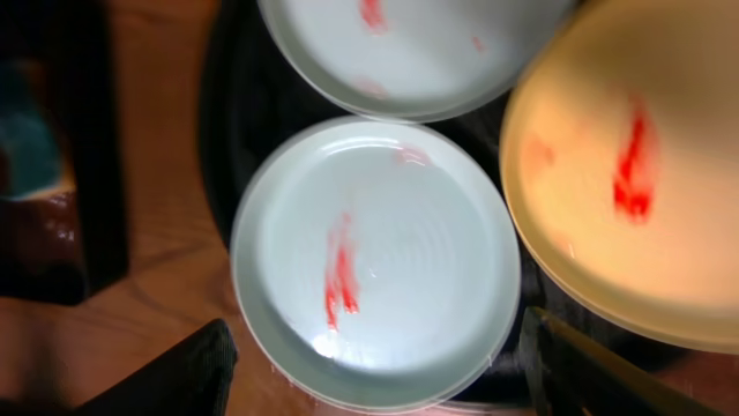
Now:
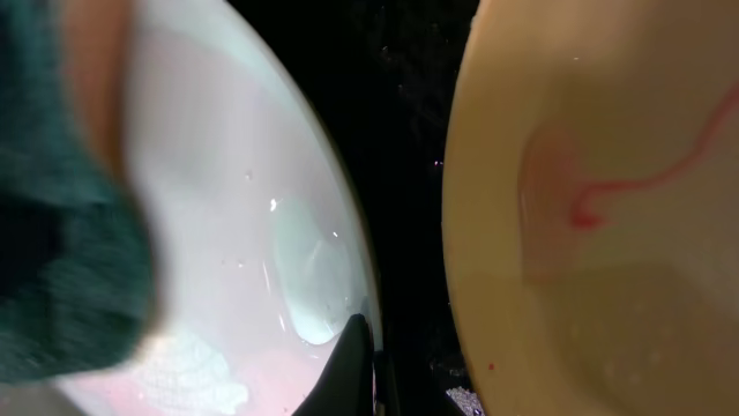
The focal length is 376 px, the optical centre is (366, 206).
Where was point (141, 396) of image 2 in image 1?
[311, 245]
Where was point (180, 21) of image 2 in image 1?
[377, 77]
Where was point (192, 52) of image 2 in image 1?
[379, 90]
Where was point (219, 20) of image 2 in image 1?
[395, 81]
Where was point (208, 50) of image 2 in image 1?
[387, 91]
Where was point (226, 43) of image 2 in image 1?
[396, 90]
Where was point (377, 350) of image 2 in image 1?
on the gripper
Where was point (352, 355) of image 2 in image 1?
on the gripper
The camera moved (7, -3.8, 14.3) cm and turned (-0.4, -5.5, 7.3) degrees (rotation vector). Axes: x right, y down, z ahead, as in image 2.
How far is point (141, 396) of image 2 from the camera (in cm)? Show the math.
Same point in image 1: (311, 245)
Lens distortion: small
With the camera's turn undone = (311, 245) rotated by (0.4, 5.5, -7.3) degrees = (353, 246)
Parallax in x = 353 - 141 = 212 px
Pixels from centre = 353 - 366 = -13 px
Depth = (focal length * move right - pixels from centre * move ahead) / parallax = (376 * 7 - (-13) * 14.3) / 212 = (2632 - (-185.9)) / 212 = 2817.9 / 212 = 13.3 cm
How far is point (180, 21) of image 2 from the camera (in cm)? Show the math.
Same point in image 1: (377, 77)
Lens distortion: small
With the camera's turn undone = (377, 77) rotated by (0.4, 5.5, -7.3) degrees = (396, 71)
Parallax in x = 396 - 180 = 216 px
Pixels from centre = 396 - 366 = 30 px
Depth = (focal length * move right - pixels from centre * move ahead) / parallax = (376 * 7 - 30 * 14.3) / 216 = (2632 - 429) / 216 = 2203 / 216 = 10.2 cm
